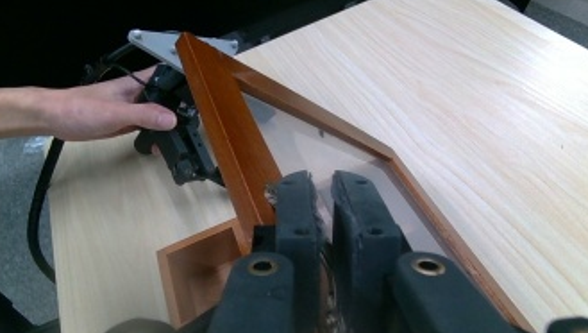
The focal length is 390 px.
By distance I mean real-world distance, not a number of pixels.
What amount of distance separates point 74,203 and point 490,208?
16.07 inches

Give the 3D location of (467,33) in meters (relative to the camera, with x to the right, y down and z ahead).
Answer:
(0.214, -0.165, 0.489)

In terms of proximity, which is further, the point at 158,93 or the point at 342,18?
the point at 342,18

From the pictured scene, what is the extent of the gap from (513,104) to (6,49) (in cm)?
92.5

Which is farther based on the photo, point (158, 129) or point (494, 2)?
point (494, 2)

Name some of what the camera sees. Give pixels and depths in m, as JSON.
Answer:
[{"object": "box", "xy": [186, 276], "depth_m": 0.320}]

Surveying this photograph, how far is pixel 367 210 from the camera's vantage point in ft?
0.286

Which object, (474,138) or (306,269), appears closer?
(306,269)

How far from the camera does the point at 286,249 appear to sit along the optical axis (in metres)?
0.078

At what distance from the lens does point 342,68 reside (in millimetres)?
479

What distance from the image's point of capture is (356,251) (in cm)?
7.9

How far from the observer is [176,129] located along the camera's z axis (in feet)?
1.130

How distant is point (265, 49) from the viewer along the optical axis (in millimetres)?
526

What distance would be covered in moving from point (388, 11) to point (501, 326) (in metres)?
0.549

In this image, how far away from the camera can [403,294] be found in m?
0.068

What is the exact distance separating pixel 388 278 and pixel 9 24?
3.160ft

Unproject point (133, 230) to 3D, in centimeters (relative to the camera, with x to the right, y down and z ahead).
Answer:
(-15.7, 6.2, 37.3)

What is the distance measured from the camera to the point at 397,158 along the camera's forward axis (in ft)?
1.141
